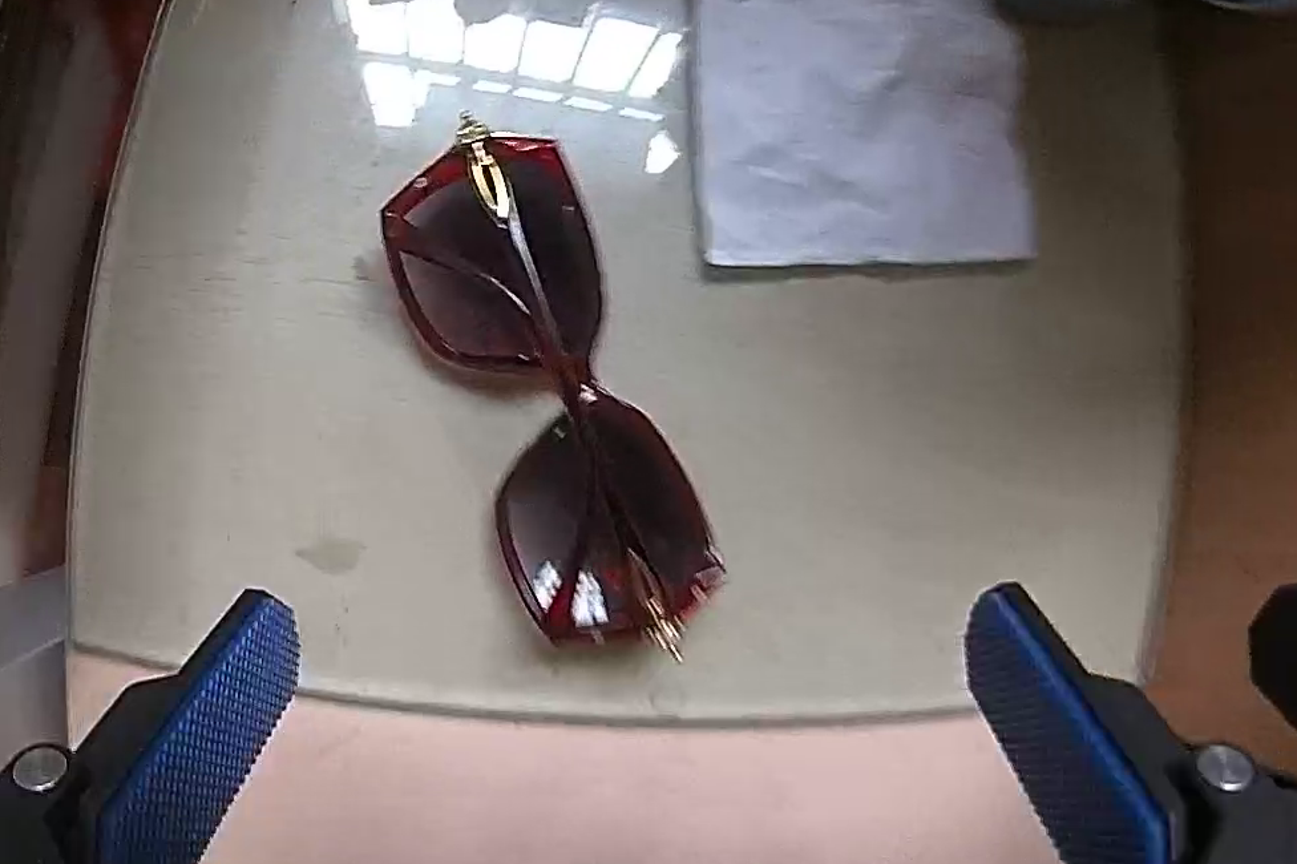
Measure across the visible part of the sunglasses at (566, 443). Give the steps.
Actual span ≈ 14.3 cm
Edge pixels: (449, 148), (644, 640)
Span in pixels = √((644 − 449)² + (640 − 148)²) = 529 px
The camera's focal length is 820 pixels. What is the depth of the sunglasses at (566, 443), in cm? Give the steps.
Distance = focal length × actual span / span in pixels = 820 × 14.3 / 529 = 22.2 cm
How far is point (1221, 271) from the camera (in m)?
0.276
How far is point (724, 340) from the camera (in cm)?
24.7
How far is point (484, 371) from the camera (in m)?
0.226
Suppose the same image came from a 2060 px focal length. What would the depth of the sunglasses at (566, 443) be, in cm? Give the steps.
Distance = focal length × actual span / span in pixels = 2060 × 14.3 / 529 = 55.7 cm
